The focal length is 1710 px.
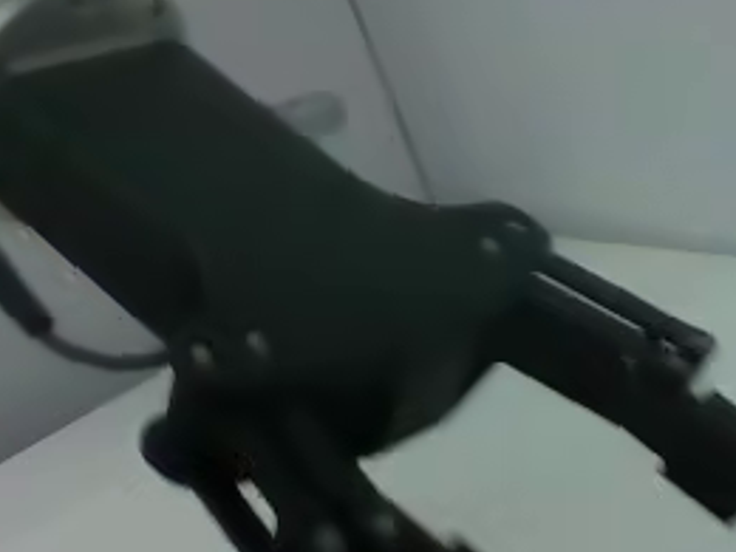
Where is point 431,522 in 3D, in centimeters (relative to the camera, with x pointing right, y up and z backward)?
(2.5, -9.7, -67.0)

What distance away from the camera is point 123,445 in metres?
0.919

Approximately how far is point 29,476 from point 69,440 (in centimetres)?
4.0

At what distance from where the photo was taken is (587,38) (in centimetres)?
84.2

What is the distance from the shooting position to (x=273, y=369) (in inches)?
11.92

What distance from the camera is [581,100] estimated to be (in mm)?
873

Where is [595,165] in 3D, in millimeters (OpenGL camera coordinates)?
(119, 58, -892)

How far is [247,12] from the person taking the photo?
1.074 meters

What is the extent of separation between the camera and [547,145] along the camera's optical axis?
0.930 m

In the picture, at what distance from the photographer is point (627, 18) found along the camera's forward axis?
800mm

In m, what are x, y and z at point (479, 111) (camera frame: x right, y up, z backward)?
(0.064, 0.094, -0.983)

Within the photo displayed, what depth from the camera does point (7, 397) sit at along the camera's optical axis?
3.397 feet

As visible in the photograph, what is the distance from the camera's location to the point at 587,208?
0.924 metres
